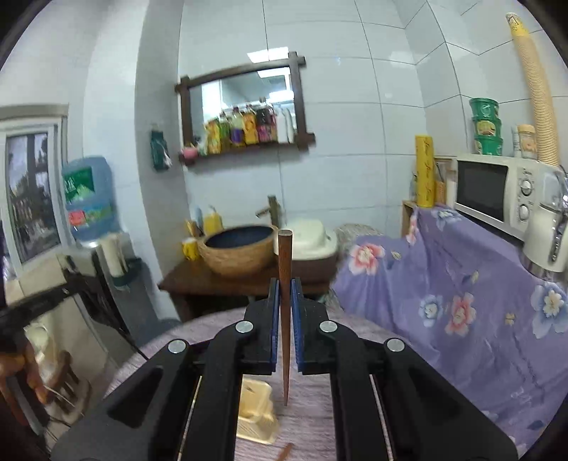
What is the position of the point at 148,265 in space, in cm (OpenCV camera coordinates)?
(-69.0, 18.4, 94.7)

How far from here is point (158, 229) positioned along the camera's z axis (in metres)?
0.957

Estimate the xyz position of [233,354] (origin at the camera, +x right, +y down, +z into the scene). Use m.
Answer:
(-0.017, 0.041, 0.061)

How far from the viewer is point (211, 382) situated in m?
0.048

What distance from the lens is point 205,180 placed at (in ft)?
3.959

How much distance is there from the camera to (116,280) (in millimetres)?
735

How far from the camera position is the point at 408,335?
2.161ft

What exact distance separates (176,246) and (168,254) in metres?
0.087

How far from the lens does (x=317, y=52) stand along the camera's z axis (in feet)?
3.021

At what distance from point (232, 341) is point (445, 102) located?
49.35 inches

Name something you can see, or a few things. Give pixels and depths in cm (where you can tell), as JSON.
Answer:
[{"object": "brown wooden chopstick", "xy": [285, 259], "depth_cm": 11.6}, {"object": "loose brown chopstick", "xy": [286, 450]}]

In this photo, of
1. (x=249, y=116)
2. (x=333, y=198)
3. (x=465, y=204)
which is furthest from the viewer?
(x=333, y=198)

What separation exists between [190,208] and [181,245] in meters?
0.245

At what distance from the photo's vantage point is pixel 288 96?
103.6 centimetres

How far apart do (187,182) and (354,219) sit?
102.0 centimetres

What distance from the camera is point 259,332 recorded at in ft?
0.253

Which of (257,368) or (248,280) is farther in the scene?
(248,280)

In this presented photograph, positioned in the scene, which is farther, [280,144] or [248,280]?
[280,144]
